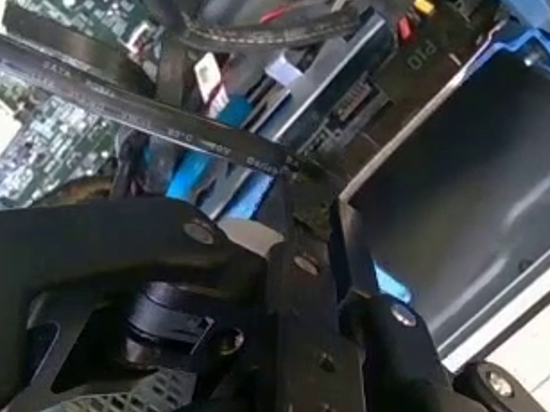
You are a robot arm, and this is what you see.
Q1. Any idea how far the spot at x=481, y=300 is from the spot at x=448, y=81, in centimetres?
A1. About 6.0 centimetres.

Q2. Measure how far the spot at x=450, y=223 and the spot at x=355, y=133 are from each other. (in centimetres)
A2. About 7.1 centimetres apart.

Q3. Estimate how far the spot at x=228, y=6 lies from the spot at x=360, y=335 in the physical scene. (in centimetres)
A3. Just about 21.5 centimetres.

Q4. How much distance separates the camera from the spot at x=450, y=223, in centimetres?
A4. Roughly 22.9 centimetres from the viewpoint.

